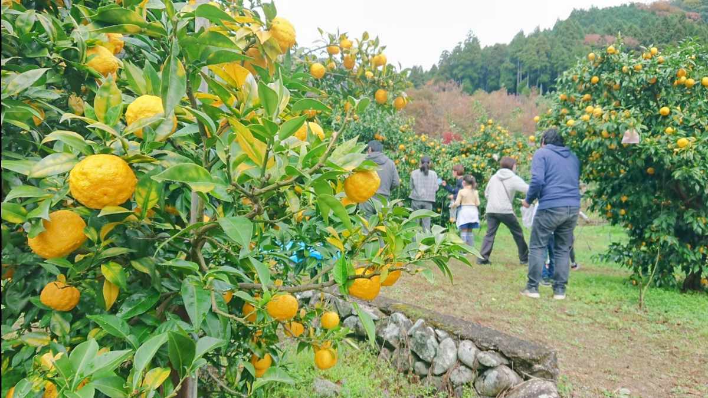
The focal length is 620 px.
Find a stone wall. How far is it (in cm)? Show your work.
Pixel: (451, 349)
Edges: (298, 298), (555, 385)
Size in the image = sqrt((555 - 298)^2 + (385 - 298)^2) = 271 px
Actual size ≈ 195.7 cm
Depth = focal length * actual size / size in the image = 620 * 195.7 / 271 = 447.7 cm
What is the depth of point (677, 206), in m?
6.543
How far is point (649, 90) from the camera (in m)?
6.494
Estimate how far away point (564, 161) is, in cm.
618.3
